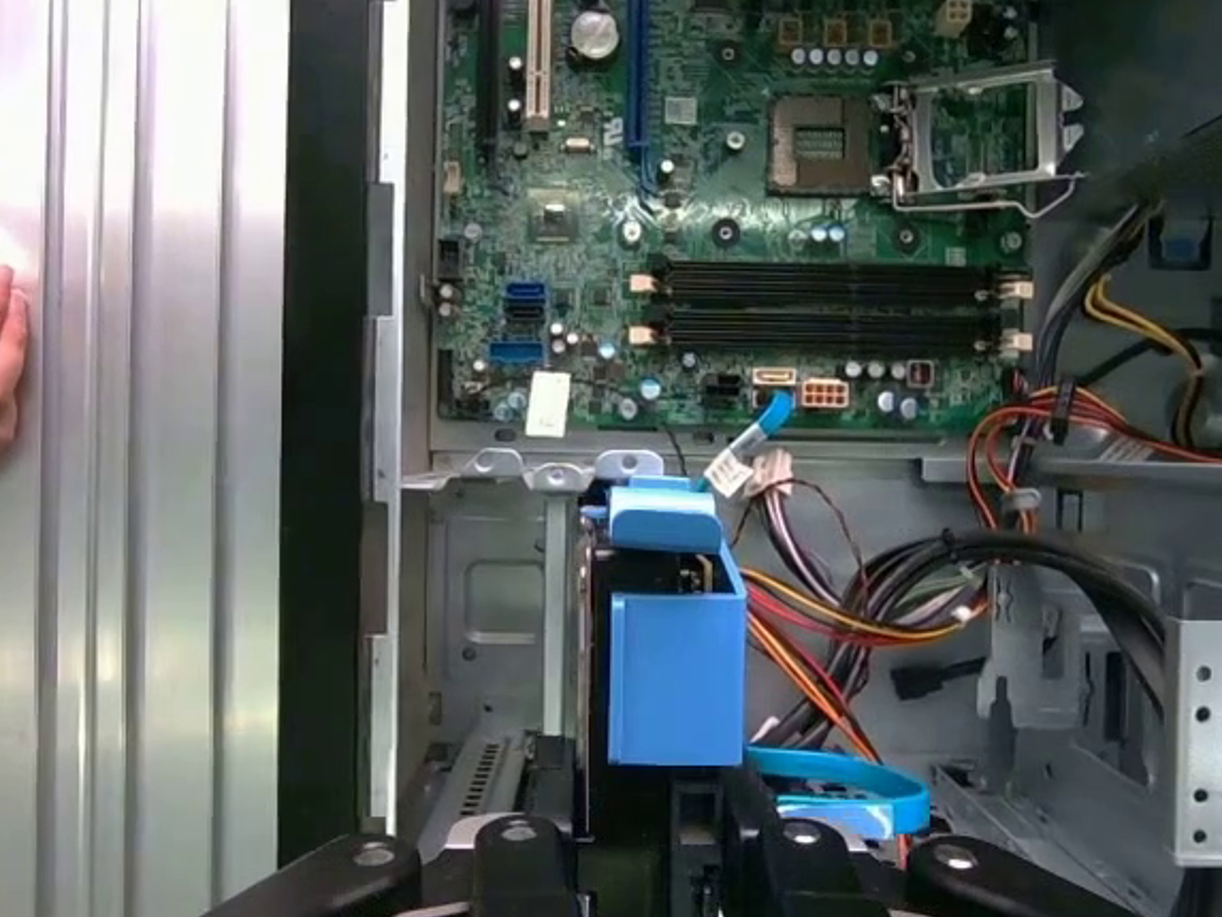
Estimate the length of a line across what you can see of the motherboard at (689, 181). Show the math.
True size ≈ 23.6 cm
Endpoints: (438, 181), (1031, 181)
Size in pixels = 1031 − 438 = 593 px
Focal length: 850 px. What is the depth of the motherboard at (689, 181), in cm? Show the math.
Distance = focal length × true size / size in pixels = 850 × 23.6 / 593 = 33.8 cm
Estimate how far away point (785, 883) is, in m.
0.096
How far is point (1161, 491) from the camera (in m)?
0.260
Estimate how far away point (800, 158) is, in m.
0.347
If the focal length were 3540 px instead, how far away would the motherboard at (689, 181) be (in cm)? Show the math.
Distance = focal length × true size / size in pixels = 3540 × 23.6 / 593 = 140.9 cm
